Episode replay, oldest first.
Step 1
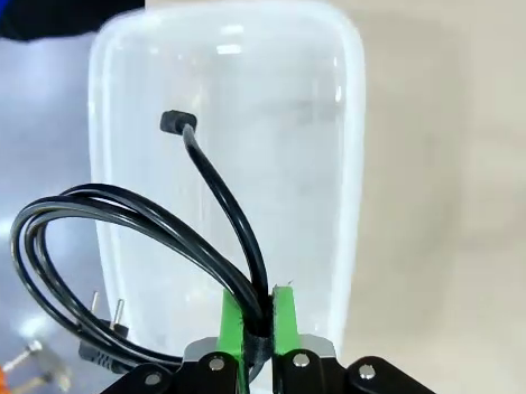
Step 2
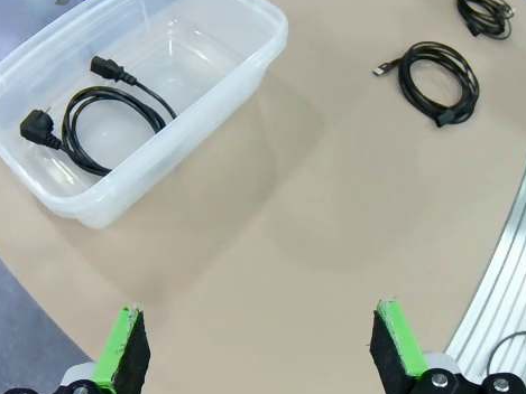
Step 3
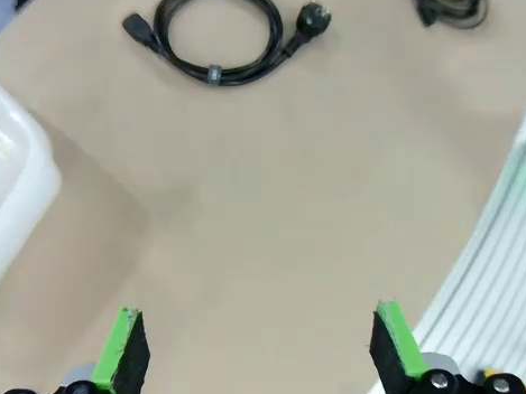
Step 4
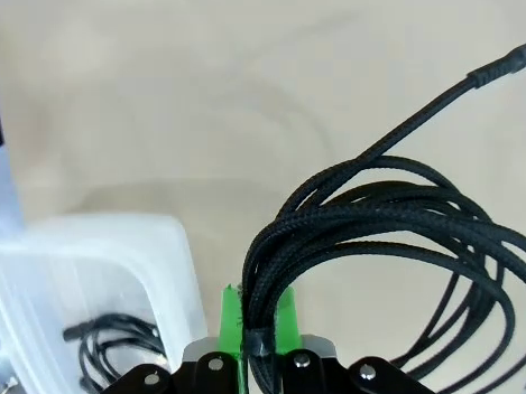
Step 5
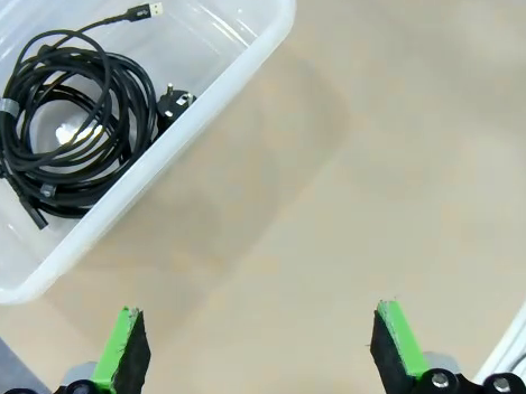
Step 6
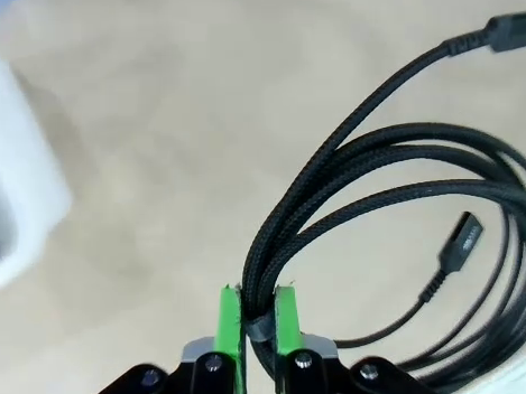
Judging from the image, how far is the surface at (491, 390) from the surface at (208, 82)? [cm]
65 cm

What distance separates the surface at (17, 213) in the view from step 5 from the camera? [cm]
34 cm

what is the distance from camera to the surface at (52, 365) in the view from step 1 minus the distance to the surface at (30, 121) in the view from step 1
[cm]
51 cm

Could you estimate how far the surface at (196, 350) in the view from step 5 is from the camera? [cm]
35 cm

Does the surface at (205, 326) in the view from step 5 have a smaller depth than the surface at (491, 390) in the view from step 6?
Yes

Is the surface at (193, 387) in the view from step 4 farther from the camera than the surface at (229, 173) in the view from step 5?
No

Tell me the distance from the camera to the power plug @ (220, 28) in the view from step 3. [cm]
43 cm

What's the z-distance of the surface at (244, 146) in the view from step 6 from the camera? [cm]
34 cm

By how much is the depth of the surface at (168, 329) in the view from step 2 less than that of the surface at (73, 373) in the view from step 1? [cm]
171 cm

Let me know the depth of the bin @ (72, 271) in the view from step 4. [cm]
42 cm

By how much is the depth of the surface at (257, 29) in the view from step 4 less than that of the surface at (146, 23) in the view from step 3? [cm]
9 cm

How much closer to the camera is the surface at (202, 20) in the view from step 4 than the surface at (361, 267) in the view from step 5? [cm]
6 cm

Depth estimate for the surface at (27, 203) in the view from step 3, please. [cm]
28 cm

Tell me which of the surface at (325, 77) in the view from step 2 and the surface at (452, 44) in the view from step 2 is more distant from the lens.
The surface at (452, 44) in the view from step 2

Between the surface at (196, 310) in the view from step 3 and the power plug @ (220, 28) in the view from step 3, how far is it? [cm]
31 cm

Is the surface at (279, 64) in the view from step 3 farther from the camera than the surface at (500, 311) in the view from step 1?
Yes

